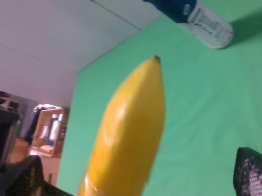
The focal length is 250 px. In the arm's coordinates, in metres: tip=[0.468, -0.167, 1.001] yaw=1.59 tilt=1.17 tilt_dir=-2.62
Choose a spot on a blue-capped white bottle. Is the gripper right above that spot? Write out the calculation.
Blue-capped white bottle: pixel (196, 16)
Going straight down, the gripper lands at: (139, 162)
Offset right in the image ≈ -0.043 m (measured in the arm's xy plane; from this camera angle, the point appears right of the landing spot)
Offset up in the image ≈ 0.269 m
Image right, in the arm's axes = (cos(yaw), sin(yaw)) = (cos(1.59), sin(1.59)) = (-0.019, 1.000)
Image up, in the arm's axes = (-sin(yaw), cos(yaw)) = (-1.000, -0.019)
Move = offset right × image right + offset up × image up = -0.043 × (-0.019, 1.000) + 0.269 × (-1.000, -0.019) = (-0.268, -0.048) m
New position = tip + move = (0.468, -0.167) + (-0.268, -0.048) = (0.200, -0.215) m
Distance to move = √((-0.268)² + (-0.048)²) = 0.272 m
Lined up (within 0.02 m)? 0.272 ≥ 0.02, so no
